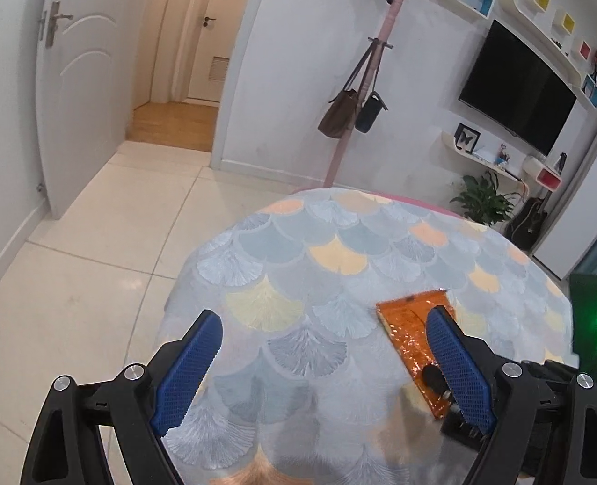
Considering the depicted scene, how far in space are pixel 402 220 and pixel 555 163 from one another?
8.412 feet

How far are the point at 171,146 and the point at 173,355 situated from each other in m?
2.116

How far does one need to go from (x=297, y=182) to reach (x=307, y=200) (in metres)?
1.523

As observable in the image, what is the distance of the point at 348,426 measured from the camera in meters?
0.157

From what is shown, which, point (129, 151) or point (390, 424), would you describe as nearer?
point (390, 424)

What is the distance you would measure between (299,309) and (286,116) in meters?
1.555

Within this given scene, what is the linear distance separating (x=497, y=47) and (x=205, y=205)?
1968 millimetres

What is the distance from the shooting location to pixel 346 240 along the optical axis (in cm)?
29.7

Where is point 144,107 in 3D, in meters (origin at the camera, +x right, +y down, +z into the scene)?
(-1.566, -1.309, 2.340)

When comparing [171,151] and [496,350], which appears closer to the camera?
[496,350]

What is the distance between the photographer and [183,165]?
1.708 metres

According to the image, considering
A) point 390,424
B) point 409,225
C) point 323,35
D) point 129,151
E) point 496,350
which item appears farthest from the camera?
point 129,151

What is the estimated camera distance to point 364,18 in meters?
1.173

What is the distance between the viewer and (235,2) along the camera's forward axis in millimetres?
2109

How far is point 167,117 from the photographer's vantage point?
2.251 metres

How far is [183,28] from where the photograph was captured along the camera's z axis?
6.844 feet

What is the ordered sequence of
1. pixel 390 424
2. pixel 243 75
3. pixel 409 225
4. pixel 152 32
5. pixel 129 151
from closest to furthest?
pixel 390 424, pixel 409 225, pixel 243 75, pixel 129 151, pixel 152 32

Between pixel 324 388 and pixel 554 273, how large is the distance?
9.805 feet

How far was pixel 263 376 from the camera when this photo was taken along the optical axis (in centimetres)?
17.3

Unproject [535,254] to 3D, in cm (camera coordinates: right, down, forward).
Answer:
(223.6, 13.3, 204.6)

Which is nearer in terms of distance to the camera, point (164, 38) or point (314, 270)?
point (314, 270)

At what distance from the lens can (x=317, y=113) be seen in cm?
155.2

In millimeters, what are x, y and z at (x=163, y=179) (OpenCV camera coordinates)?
(-801, -361, 1544)
